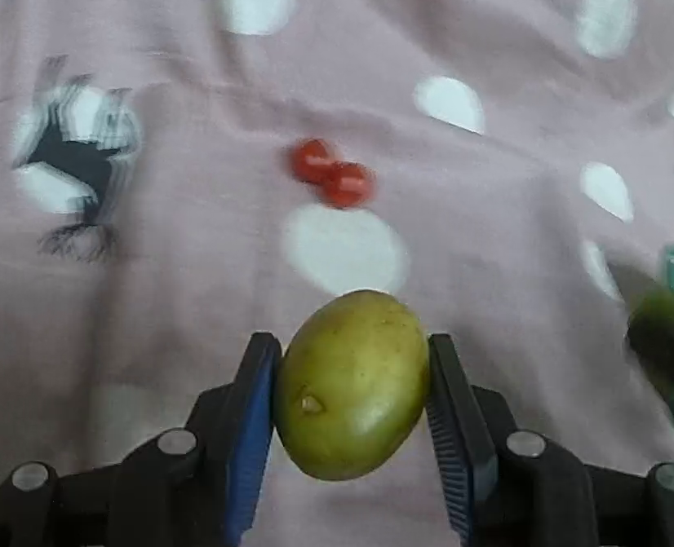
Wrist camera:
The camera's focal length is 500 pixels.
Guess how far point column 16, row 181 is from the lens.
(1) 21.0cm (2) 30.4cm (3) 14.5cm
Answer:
(1)
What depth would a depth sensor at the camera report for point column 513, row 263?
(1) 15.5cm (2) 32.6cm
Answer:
(2)
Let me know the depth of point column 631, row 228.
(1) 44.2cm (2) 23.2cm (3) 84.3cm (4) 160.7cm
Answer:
(1)
